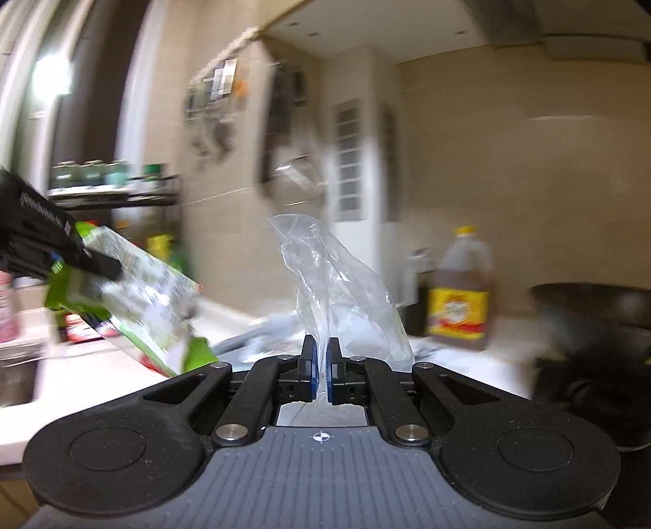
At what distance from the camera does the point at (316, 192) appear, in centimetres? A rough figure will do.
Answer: 65 centimetres
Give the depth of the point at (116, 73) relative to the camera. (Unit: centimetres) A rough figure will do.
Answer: 72 centimetres
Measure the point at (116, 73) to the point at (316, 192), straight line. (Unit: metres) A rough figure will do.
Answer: 0.91 metres
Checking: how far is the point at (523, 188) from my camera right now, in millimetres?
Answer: 547 millimetres
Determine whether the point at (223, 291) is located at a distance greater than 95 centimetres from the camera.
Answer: no
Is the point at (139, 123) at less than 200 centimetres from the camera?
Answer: yes
